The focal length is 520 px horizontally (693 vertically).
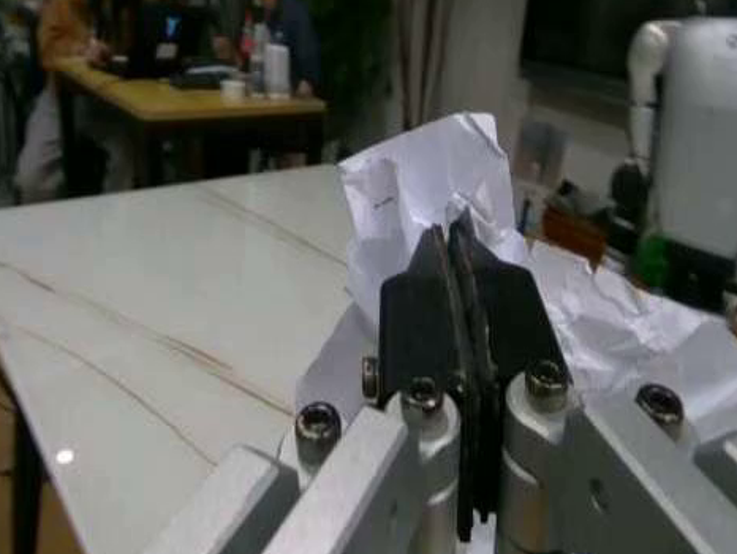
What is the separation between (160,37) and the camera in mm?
1897

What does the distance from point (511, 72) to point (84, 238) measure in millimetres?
2249

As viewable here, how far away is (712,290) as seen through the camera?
0.812m

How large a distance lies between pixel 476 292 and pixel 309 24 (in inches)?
93.85

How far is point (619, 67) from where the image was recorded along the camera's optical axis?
2.061 m

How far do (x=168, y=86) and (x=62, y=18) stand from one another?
565mm

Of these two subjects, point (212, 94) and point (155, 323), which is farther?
point (212, 94)

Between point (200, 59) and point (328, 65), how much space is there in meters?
0.922

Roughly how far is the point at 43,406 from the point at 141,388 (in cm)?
8.7

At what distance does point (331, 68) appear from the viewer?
2.792 m

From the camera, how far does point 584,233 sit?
6.851 feet

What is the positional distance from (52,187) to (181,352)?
1.900 metres

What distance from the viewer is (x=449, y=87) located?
288.1 cm

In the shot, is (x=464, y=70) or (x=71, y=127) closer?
(x=71, y=127)

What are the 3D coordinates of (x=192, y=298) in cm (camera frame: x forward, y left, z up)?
(69.8, 23.5, -2.0)

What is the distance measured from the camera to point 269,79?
1.954 m

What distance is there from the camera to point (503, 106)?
2.623 m

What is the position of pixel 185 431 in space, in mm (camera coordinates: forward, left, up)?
(499, 173, -109)

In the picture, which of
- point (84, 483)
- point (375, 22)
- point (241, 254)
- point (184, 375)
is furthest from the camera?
point (375, 22)

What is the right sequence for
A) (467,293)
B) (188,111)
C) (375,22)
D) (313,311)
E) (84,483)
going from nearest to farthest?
1. (467,293)
2. (84,483)
3. (313,311)
4. (188,111)
5. (375,22)

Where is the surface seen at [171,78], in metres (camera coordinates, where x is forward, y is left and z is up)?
(1.875, 0.717, 0.548)

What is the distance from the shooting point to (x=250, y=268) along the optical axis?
78.2cm

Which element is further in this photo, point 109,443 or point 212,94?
point 212,94
